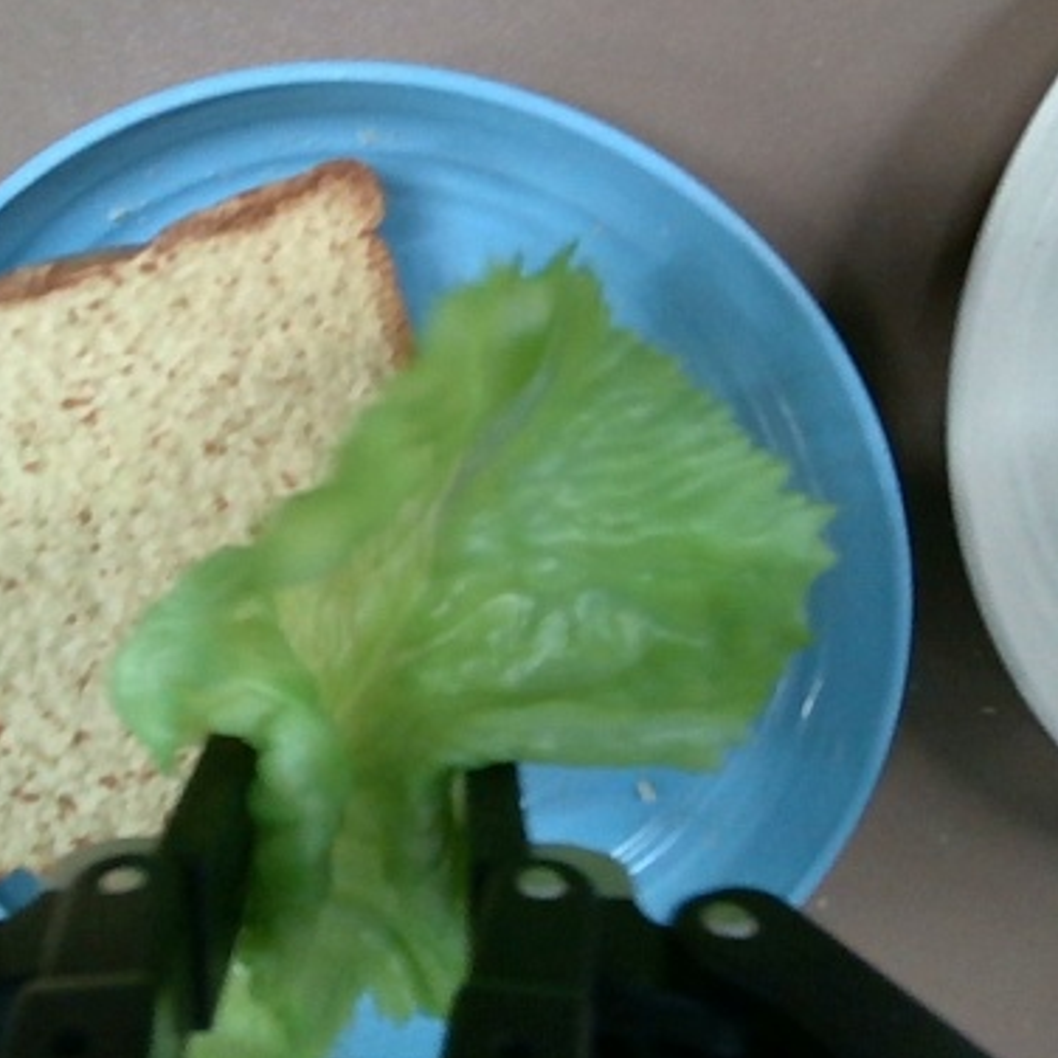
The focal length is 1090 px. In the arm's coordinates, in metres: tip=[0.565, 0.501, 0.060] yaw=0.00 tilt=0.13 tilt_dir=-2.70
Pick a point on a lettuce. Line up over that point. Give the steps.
Lettuce: pixel (547, 561)
Spot straight below the gripper: (365, 800)
Offset right in the image ≈ 0.027 m
Offset up in the image ≈ 0.042 m
Image right, in the arm's axes = (cos(yaw), sin(yaw)) = (cos(0.00), sin(0.00)) = (1.000, 0.000)
Image up, in the arm's axes = (-sin(yaw), cos(yaw)) = (0.000, 1.000)
Move = offset right * image right + offset up * image up = 0.027 * (1.000, 0.000) + 0.042 * (0.000, 1.000) = (0.027, 0.042) m
Goal = tip + move = (0.565, 0.501) + (0.027, 0.042) = (0.592, 0.543) m
Length of the move = sqrt(0.027^2 + 0.042^2) = 0.050 m
Lined up before the move (within 0.02 m)? 0.050 >= 0.02, so no
